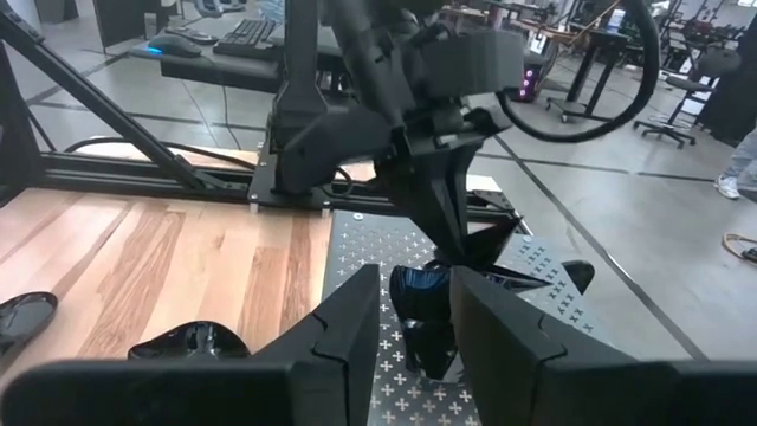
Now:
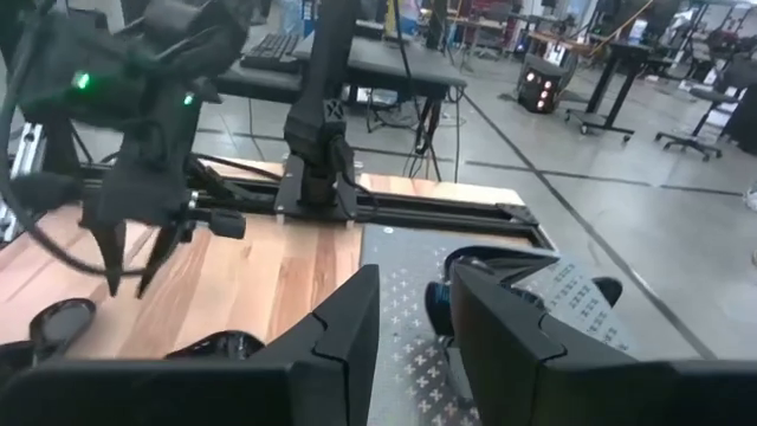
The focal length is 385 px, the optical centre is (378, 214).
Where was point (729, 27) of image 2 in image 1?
[704, 17]
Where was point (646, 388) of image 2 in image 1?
on the gripper
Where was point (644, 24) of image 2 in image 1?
[622, 13]
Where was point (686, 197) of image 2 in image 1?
[662, 183]
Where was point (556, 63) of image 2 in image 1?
[537, 51]
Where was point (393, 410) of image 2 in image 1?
hidden
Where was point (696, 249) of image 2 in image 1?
[670, 234]
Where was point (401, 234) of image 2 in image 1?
[372, 221]
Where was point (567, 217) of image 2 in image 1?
[547, 204]
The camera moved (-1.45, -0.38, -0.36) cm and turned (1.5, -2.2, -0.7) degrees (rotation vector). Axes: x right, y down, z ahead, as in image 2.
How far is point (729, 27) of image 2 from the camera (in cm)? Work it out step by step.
In image 1: (704, 17)
Lens distortion: small
Corrected for the turn = (704, 17) rotated by (-1.5, 2.2, 0.7) degrees = (728, 27)
Parallax in x = 728 − 729 = -1 px, too small to triangulate
Depth by eye ≈ 433.4 cm
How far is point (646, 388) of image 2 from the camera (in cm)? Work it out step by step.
In image 1: it moves with the camera, so can't triangulate
Depth by eye ≈ 3.8 cm
